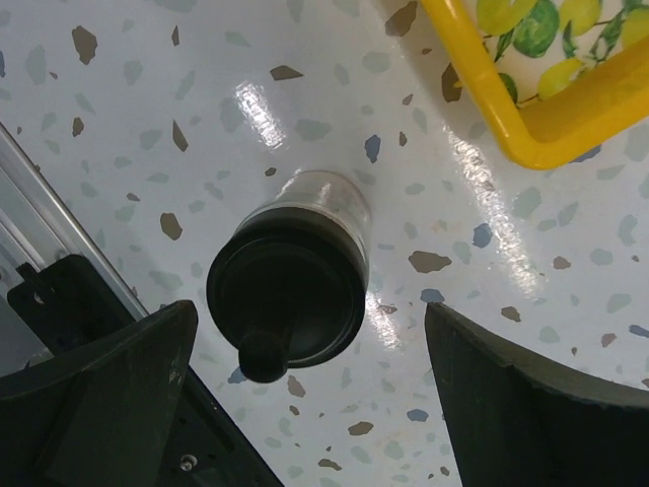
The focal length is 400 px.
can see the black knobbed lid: Yes.
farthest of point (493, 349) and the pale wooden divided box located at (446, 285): Pale wooden divided box not visible.
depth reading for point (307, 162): 0.241 meters.
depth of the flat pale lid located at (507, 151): No flat pale lid in view.
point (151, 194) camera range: 0.258 meters.
